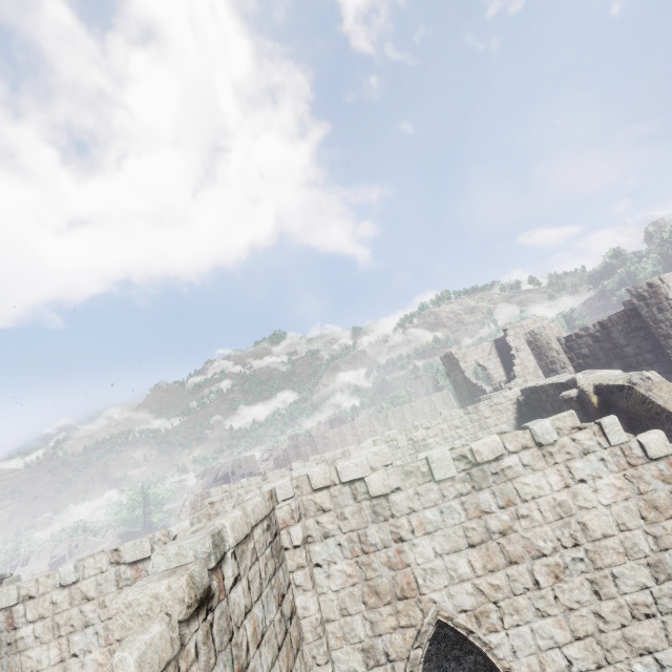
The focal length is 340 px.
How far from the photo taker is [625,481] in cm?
590

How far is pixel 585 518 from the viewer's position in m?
5.83

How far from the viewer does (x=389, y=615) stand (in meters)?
5.85

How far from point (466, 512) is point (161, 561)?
4.96 m

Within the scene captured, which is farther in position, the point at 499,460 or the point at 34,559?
the point at 34,559

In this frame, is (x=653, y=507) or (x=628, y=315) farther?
(x=628, y=315)

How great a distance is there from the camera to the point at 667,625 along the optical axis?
5.37 metres

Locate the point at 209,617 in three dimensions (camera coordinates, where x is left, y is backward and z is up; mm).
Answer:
(1400, -3719, -3120)

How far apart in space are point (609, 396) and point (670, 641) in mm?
6030

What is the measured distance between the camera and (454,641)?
11.1 metres

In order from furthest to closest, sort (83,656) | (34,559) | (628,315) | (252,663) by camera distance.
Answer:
(34,559) → (628,315) → (83,656) → (252,663)

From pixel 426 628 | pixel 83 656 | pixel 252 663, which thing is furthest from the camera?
pixel 83 656

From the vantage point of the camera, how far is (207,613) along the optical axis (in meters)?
3.71

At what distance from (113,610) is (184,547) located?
31.8 inches

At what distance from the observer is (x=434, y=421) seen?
1557 centimetres

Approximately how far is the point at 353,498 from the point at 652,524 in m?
5.07

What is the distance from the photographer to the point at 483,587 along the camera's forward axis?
5766mm

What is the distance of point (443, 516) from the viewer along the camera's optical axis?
6.14 metres

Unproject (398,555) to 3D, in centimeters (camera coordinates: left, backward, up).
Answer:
(-113, -607, -397)

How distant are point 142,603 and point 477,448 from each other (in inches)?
214

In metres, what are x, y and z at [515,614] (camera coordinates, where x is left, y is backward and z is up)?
(-3.01, -5.64, -4.68)

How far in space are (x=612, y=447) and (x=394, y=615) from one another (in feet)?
16.1

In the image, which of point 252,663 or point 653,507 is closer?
point 252,663
